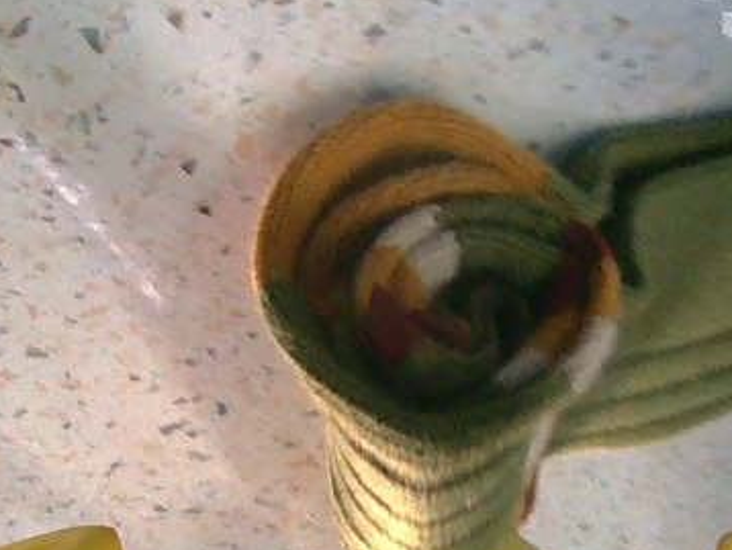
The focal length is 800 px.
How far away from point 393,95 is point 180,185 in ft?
0.115

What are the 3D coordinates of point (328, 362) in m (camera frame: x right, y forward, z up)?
(-0.005, 0.112, -0.012)

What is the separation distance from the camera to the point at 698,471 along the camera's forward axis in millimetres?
221

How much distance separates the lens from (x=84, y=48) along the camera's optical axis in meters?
0.106

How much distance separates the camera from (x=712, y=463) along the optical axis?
22.0 cm

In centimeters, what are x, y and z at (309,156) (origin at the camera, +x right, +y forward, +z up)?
(-0.8, 11.5, 1.7)

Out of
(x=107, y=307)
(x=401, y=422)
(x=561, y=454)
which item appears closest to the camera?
(x=401, y=422)

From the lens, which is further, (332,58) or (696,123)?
(696,123)

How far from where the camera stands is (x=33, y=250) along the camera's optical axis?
0.124m

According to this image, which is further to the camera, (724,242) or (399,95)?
(724,242)

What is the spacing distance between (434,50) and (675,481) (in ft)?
0.526

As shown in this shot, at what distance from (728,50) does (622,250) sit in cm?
3.8

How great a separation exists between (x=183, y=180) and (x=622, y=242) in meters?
0.077

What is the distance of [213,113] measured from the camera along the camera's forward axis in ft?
0.379

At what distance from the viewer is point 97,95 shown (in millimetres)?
110

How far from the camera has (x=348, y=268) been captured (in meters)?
0.121

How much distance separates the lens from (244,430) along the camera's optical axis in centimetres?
16.4

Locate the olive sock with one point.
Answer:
[436,305]
